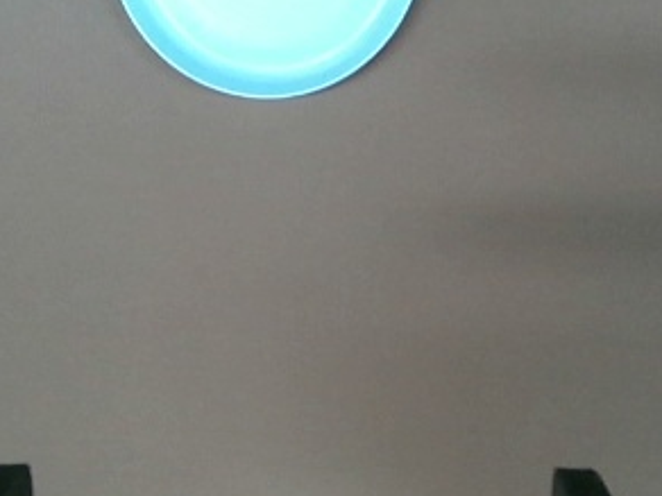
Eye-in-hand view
<question>How much distance separates the camera from pixel (402, 492)?</question>
<answer>61.7 centimetres.</answer>
<question>how far is it pixel (89, 377) to pixel (404, 469)</question>
<answer>22.3 centimetres.</answer>
<question>Depth of pixel (382, 236) from the viewer?</question>
<answer>56.5 centimetres.</answer>
<question>Can you tell how far pixel (404, 469) is from the camera?</question>
<answer>61.2 centimetres.</answer>
<question>What's the depth of pixel (89, 377) in this frame?</question>
<answer>60.5 centimetres.</answer>
<question>distance from pixel (508, 132) to pixel (402, 492)?</question>
<answer>25.9 centimetres.</answer>
